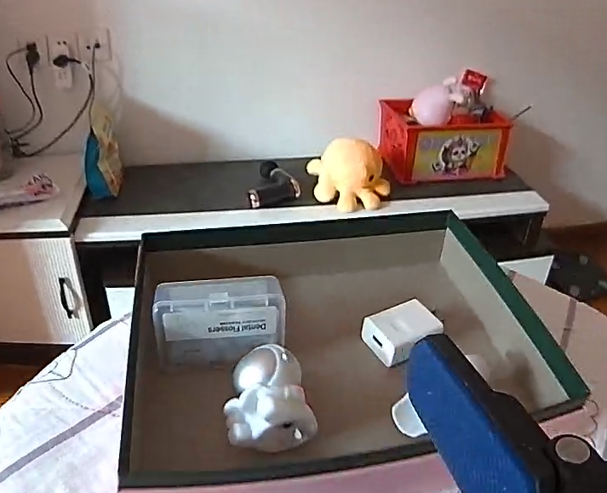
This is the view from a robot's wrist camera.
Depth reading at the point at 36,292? roughly 112.0 cm
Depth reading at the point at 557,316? roughly 43.0 cm
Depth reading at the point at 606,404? roughly 34.2 cm
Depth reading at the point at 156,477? roughly 23.9 cm
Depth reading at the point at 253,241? roughly 44.3 cm
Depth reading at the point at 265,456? roughly 30.8 cm
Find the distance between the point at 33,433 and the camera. roughly 30.0 cm
